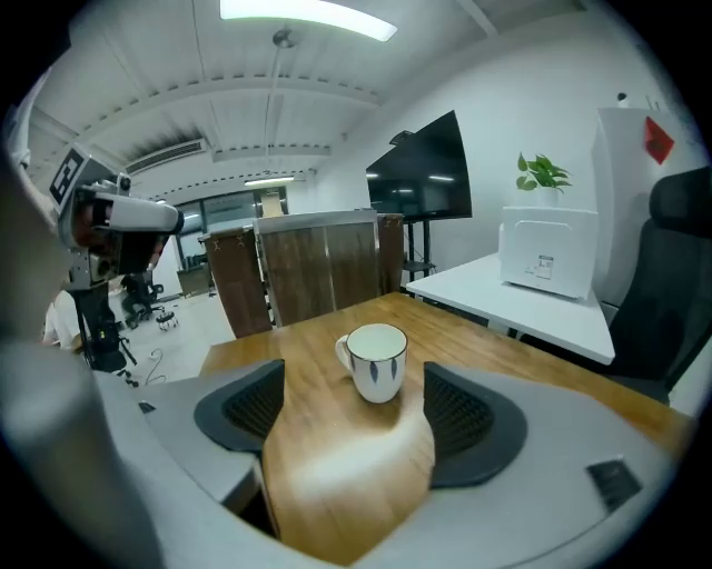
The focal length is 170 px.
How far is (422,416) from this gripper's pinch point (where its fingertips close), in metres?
0.164

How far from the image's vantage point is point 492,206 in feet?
3.555

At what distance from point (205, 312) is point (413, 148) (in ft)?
12.287

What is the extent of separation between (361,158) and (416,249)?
1831 millimetres

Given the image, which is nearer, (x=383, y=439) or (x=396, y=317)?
(x=383, y=439)

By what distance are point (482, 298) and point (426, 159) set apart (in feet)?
3.674

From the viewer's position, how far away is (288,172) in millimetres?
4018

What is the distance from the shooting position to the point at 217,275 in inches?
29.75

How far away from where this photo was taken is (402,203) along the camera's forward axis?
1.390 metres

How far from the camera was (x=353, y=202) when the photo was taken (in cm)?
292.8

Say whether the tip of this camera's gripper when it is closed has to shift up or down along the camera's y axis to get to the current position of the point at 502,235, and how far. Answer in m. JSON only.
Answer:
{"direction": "up", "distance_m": 0.220}

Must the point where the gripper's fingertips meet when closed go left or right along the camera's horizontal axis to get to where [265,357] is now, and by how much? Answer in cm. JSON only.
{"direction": "left", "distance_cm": 17.6}

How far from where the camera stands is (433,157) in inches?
37.04

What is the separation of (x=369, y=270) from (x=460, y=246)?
1010 millimetres

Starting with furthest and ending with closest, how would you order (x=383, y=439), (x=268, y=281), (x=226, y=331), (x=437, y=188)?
(x=226, y=331)
(x=437, y=188)
(x=268, y=281)
(x=383, y=439)

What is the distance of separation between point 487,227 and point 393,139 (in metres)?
1.156

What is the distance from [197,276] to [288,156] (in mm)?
3605

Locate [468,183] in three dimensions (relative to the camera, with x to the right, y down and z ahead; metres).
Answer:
(0.688, -0.596, 0.794)

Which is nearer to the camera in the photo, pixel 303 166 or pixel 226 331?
pixel 226 331

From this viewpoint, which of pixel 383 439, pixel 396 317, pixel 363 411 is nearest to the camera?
pixel 383 439

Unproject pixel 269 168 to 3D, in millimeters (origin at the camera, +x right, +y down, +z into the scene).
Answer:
(-2075, -2912, 3484)

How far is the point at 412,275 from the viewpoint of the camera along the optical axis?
1648 millimetres

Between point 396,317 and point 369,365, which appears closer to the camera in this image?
point 369,365

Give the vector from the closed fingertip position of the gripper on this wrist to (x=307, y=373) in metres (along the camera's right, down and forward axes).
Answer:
(-0.072, 0.104, 0.163)

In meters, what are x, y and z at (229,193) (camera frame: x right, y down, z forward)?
(-3.352, -2.472, 3.671)

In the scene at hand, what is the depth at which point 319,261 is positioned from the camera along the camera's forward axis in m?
0.953

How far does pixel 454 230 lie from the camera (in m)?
1.459
